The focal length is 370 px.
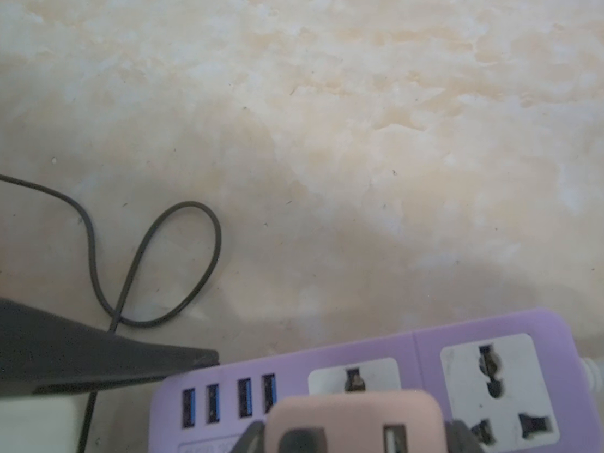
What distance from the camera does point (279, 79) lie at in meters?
0.207

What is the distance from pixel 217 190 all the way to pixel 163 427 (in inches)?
3.96

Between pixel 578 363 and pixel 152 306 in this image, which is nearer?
pixel 578 363

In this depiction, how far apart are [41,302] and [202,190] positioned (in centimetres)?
9.0

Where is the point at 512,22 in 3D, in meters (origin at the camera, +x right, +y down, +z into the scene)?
(0.117, -0.105, 0.184)

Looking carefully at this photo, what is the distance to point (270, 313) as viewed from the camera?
0.171 metres

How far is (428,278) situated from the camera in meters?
0.158

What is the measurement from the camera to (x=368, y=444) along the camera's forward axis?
76mm

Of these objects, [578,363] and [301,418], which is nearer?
[301,418]

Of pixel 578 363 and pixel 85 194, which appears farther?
pixel 85 194

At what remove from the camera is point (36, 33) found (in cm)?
25.9

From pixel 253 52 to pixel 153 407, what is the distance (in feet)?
0.568

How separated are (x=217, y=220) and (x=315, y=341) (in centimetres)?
7.3

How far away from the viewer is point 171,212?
0.198m

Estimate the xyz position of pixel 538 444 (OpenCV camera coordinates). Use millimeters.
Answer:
(74, 64, 107)

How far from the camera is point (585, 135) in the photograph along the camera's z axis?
15.8 cm

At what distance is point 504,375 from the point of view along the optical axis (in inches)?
4.49

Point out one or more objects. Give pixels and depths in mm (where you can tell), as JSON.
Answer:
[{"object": "pink plug adapter", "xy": [348, 412], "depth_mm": 79}, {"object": "thin black cord", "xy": [186, 205]}, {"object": "lavender power strip", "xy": [421, 351], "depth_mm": 123}, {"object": "table", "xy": [404, 95], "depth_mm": 186}]
